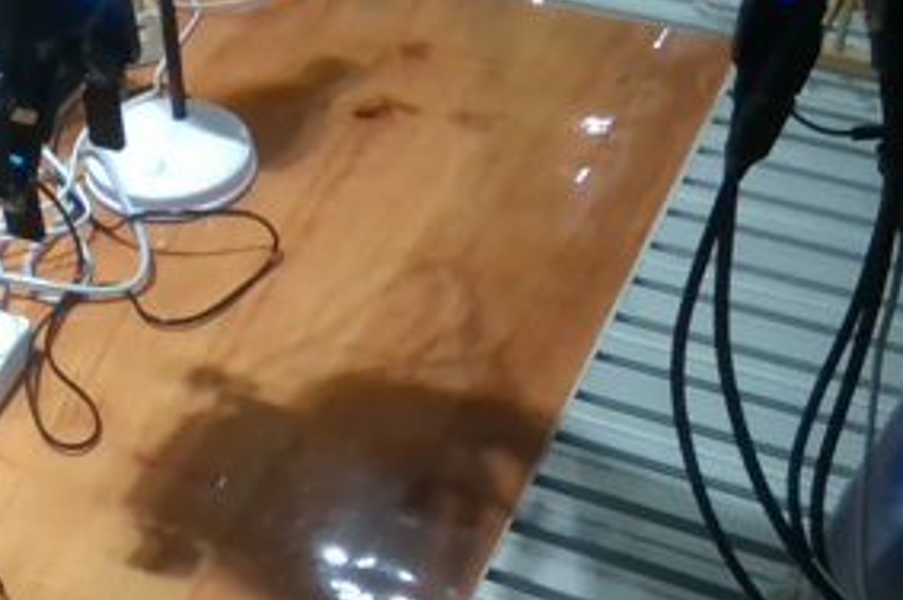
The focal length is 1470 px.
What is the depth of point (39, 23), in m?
0.726
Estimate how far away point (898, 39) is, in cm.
51.0
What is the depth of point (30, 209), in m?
0.796
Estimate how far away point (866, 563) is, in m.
0.682
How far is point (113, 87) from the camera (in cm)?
83.2
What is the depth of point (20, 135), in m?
0.771
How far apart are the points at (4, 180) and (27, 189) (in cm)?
2.8
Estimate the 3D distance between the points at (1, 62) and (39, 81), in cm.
2.4
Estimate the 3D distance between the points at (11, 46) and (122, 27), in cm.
10.4
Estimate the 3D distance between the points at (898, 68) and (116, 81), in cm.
44.9
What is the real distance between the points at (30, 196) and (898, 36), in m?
0.444
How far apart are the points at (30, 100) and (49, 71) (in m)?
0.018
